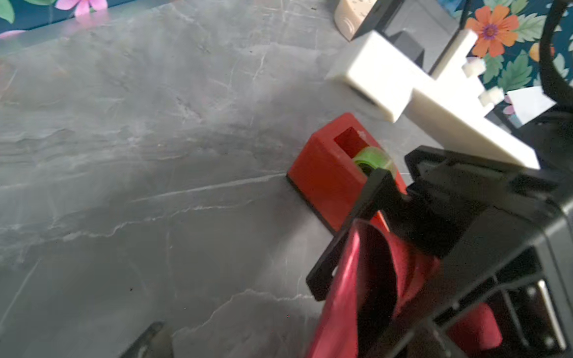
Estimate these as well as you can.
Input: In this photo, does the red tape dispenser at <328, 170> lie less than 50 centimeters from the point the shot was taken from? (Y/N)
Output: Y
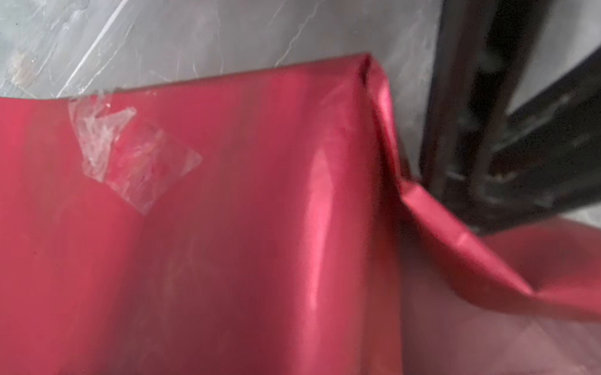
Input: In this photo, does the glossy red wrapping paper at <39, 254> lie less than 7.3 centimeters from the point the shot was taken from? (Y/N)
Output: N
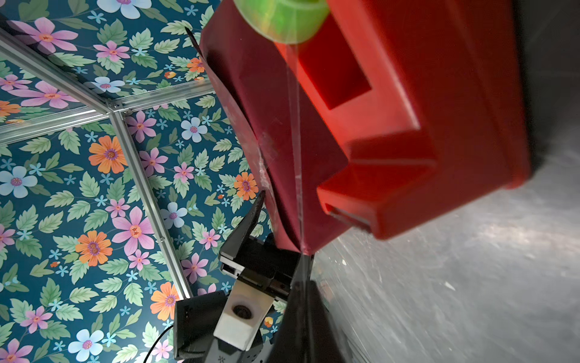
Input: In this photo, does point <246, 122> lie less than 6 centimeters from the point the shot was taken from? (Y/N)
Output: N
